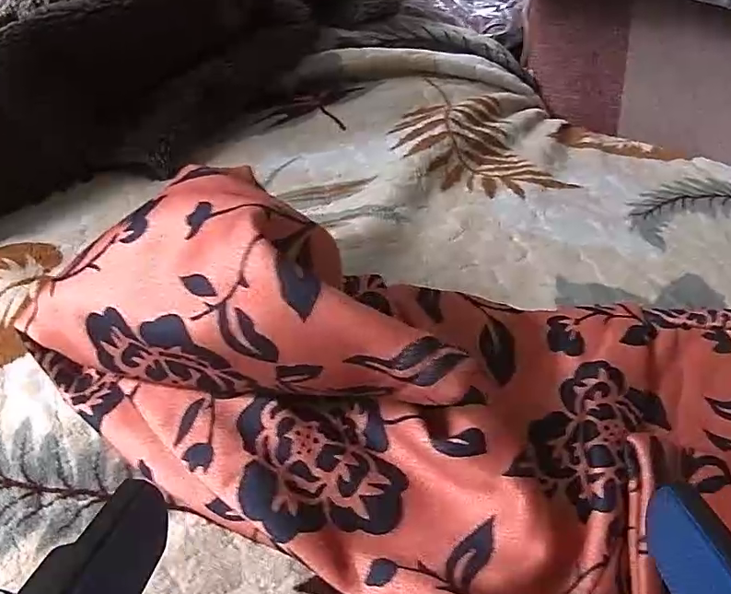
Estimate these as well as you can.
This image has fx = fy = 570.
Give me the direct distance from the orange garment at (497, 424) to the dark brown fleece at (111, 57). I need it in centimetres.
~36.6 cm
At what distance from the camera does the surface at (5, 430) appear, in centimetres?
~22.2 cm
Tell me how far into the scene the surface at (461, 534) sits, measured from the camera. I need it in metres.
~0.181 m
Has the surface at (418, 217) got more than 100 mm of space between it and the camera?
Yes
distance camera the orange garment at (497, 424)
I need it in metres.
~0.193 m
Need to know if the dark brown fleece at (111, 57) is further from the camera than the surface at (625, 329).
Yes
